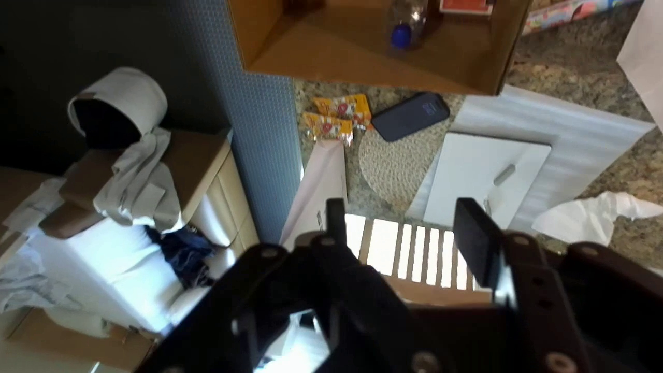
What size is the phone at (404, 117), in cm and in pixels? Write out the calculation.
Physical span ≈ 14.8 cm
Edge pixels: (376, 130), (443, 101)
Span in the image = √((443 - 376)² + (130 - 101)²) = 73 px
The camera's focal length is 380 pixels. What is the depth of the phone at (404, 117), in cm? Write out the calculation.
Depth = focal length × physical span / span in the image = 380 × 14.8 / 73 = 77.0 cm
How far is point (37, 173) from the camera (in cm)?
239.9
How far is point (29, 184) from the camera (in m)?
2.34
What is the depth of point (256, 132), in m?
2.32
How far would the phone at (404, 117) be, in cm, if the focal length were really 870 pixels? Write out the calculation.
Depth = focal length × physical span / span in the image = 870 × 14.8 / 73 = 176.4 cm
